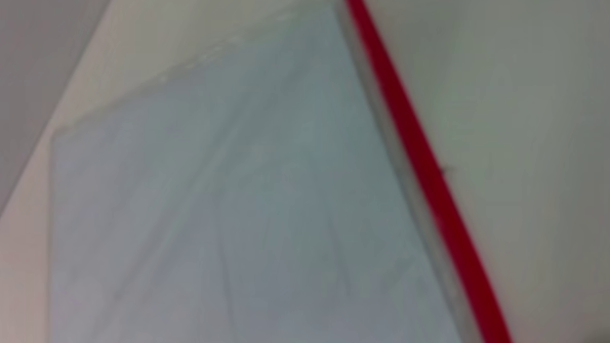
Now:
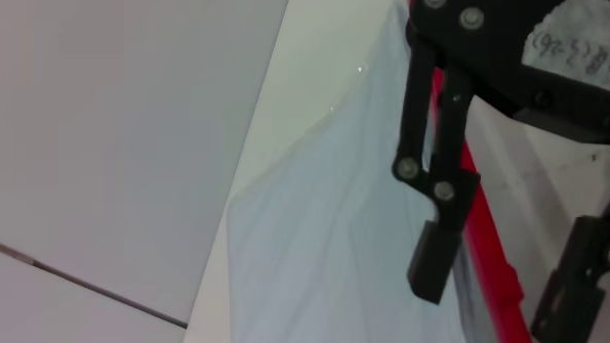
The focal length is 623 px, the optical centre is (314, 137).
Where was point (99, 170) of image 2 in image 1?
out of view
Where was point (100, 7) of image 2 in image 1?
out of view
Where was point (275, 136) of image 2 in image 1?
[133, 37]
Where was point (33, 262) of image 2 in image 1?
out of view
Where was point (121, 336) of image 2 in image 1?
out of view
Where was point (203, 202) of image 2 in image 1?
[38, 89]
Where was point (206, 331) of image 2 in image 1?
[25, 230]
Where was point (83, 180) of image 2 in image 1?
out of view
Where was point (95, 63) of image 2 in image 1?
out of view
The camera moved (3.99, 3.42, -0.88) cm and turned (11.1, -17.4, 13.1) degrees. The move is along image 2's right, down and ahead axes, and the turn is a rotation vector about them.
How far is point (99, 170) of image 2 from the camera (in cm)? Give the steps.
In image 1: out of view, so can't triangulate
Depth by eye ≈ 41.4 cm
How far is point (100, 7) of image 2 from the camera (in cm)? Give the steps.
In image 1: out of view, so can't triangulate
Depth by eye ≈ 43.9 cm
